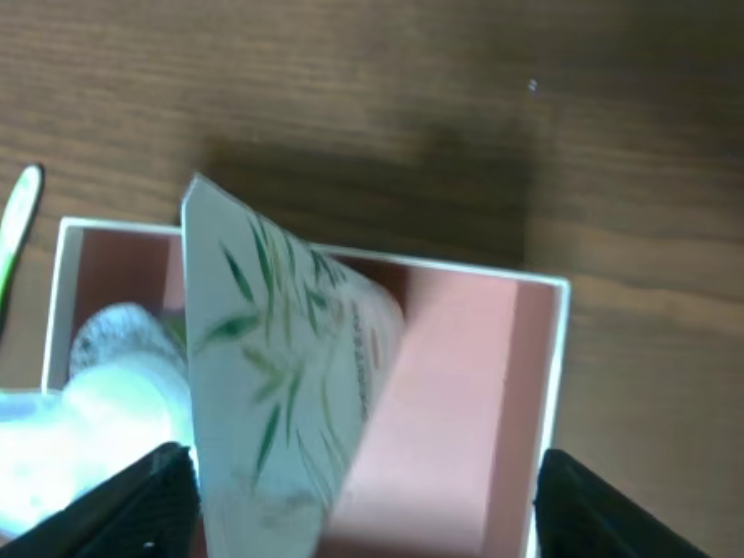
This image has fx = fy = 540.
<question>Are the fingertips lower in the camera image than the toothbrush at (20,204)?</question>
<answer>yes</answer>
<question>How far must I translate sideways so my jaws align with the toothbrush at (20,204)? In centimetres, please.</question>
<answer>19.1 to the left</answer>
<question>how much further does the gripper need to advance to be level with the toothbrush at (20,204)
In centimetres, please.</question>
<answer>22.1</answer>
